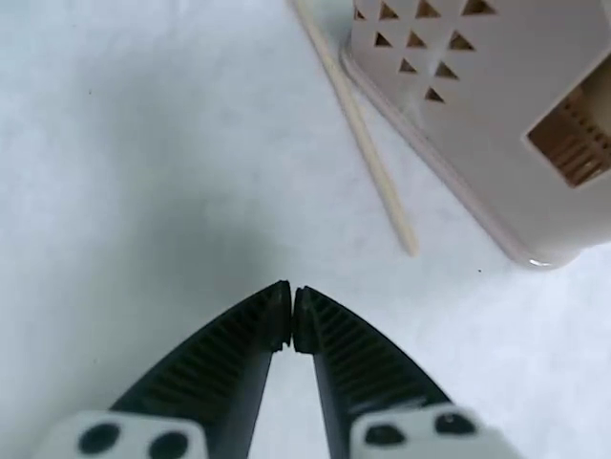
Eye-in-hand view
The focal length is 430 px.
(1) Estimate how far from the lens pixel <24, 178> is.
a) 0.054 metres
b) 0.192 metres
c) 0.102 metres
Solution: b
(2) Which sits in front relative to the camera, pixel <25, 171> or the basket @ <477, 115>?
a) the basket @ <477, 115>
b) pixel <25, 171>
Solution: a
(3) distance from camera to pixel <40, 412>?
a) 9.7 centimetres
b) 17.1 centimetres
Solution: b
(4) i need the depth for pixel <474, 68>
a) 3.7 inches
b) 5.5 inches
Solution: b
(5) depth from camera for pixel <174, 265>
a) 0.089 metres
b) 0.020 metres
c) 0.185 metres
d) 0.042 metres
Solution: c
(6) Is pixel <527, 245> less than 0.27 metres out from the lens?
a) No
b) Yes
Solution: b
